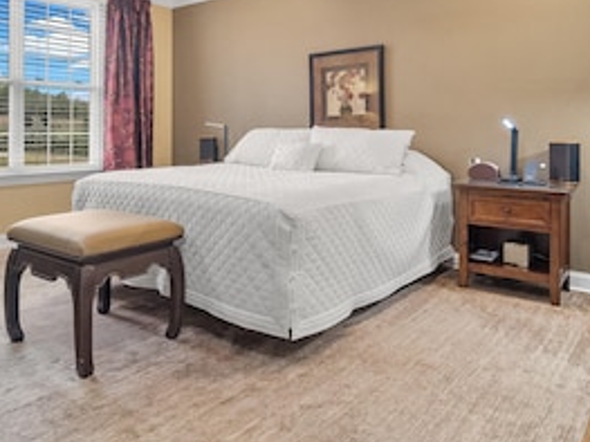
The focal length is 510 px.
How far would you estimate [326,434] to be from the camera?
1884 millimetres

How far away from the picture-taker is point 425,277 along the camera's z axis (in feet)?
11.8

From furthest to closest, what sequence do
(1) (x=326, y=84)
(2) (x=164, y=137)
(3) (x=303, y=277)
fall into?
(2) (x=164, y=137) > (1) (x=326, y=84) > (3) (x=303, y=277)

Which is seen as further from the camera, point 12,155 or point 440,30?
point 12,155

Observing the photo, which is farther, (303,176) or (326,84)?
(326,84)

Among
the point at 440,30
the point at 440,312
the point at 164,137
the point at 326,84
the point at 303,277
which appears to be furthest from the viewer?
the point at 164,137

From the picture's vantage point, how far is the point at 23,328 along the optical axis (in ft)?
9.10

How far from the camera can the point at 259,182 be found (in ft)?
9.48

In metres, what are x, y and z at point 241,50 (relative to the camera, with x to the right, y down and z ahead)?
(-0.53, -1.71, 4.84)

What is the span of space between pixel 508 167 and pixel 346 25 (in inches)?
68.1

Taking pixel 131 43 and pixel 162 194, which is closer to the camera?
pixel 162 194

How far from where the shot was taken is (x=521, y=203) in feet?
10.0

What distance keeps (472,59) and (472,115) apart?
0.40 metres

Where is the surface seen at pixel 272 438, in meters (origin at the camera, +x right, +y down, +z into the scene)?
(-0.07, 0.68, 1.86)

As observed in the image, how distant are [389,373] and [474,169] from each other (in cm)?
160

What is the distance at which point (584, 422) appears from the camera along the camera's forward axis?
1.94 metres

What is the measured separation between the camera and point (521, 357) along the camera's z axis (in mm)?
2423

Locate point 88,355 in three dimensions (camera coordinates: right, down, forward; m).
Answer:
(-0.84, 0.51, 2.25)

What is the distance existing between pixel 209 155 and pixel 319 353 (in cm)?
297

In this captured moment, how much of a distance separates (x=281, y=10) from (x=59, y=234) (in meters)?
3.13

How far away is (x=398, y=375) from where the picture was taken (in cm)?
227

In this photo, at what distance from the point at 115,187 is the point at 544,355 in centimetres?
238

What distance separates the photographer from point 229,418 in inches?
77.7
